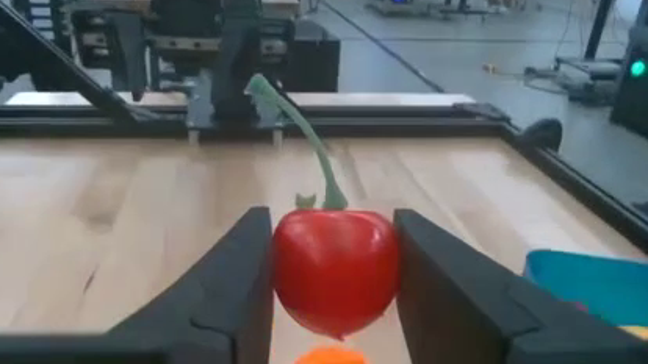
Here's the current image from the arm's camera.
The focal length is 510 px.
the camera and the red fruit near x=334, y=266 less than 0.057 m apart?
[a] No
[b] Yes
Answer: a
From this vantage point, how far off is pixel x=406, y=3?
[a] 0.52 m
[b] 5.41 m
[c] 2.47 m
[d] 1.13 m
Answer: b
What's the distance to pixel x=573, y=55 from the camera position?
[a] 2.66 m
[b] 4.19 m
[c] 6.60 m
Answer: b
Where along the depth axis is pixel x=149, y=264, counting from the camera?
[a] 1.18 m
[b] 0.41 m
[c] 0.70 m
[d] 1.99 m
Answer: b
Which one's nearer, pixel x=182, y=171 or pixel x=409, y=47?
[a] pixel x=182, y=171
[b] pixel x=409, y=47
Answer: a
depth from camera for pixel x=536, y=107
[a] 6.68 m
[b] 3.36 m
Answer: b
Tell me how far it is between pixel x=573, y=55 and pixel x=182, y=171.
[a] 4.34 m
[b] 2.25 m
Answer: a
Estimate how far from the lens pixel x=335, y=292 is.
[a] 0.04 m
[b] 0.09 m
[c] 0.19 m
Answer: b
